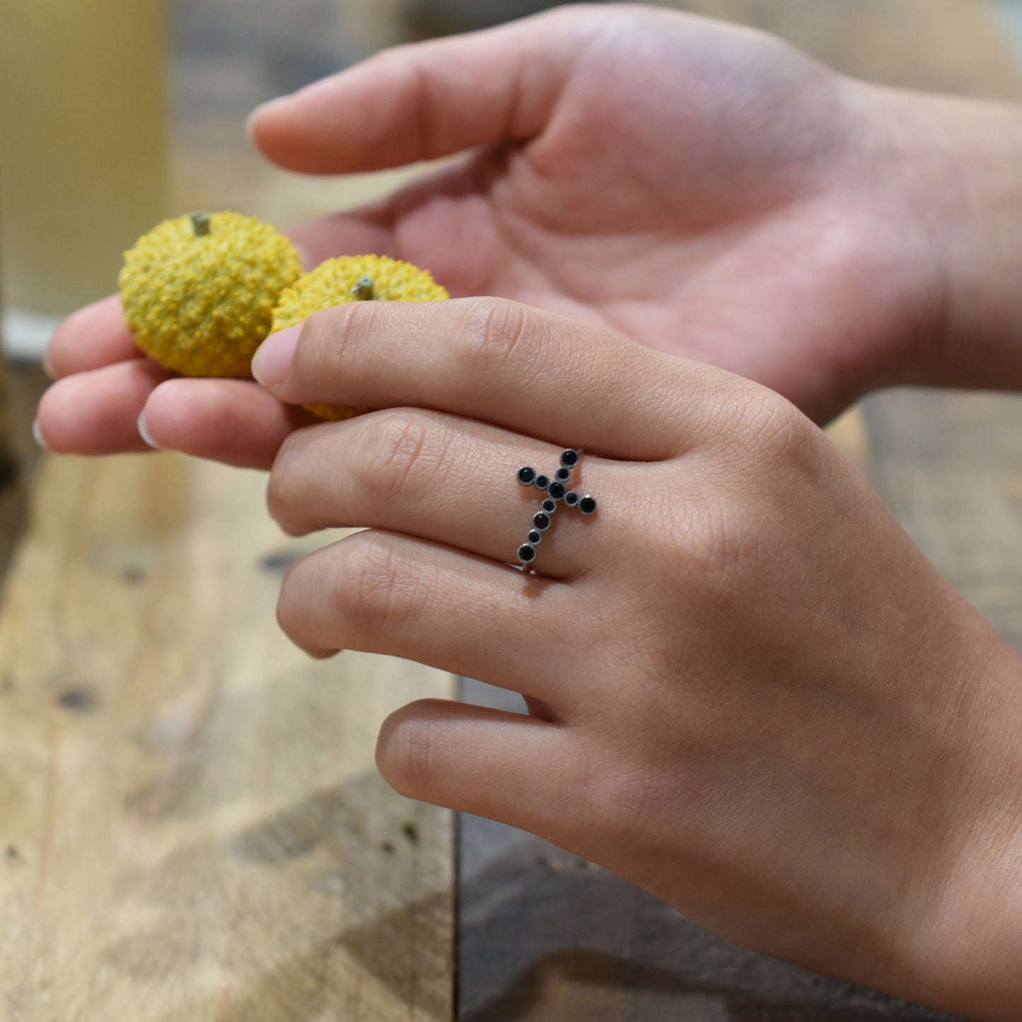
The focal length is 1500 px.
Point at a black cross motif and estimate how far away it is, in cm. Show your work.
Position in the image: (551, 500)
Opposite edges: (523, 563), (573, 450)
Span in the image = sqrt((573 - 523)^2 + (563 - 450)^2) = 124 px
Real span ≈ 1.8 cm
Distance from the camera = focal length * real span / span in the image = 1500 * 1.8 / 124 = 21.8 cm
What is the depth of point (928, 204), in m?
0.293
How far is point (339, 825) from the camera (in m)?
0.254
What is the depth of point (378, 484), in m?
0.217
